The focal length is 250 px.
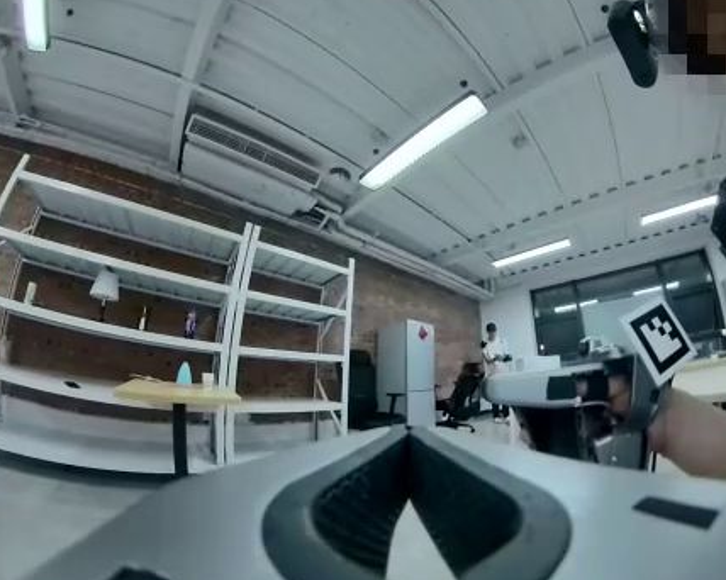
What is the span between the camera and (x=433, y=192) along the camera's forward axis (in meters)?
2.790

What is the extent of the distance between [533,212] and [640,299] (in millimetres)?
2781

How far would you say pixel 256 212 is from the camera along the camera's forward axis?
272.3 cm

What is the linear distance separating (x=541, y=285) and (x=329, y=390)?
4379 mm

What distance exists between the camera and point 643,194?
5.858 ft

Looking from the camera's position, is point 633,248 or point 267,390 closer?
point 267,390

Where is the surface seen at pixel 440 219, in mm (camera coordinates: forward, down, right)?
(3289, -965, 1018)

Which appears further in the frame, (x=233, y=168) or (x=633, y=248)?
(x=633, y=248)

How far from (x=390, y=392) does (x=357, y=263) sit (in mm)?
1726

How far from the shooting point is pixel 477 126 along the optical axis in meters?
1.688

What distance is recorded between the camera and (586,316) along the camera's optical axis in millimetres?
3600

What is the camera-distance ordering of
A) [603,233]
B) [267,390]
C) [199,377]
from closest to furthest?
1. [199,377]
2. [267,390]
3. [603,233]

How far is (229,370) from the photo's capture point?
1.724m

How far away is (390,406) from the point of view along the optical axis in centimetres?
259.3

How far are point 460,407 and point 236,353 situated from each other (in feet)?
8.945

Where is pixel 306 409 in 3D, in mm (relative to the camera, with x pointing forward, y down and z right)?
(1966, 952, -479)

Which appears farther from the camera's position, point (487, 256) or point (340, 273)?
point (487, 256)

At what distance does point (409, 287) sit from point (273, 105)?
2999 millimetres

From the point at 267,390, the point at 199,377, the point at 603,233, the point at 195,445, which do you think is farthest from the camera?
the point at 603,233

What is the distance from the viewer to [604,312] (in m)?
3.341

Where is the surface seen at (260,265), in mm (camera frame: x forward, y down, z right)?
(2531, -244, -1018)

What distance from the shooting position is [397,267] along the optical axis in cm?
395.1

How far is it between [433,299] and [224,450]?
366.6 cm
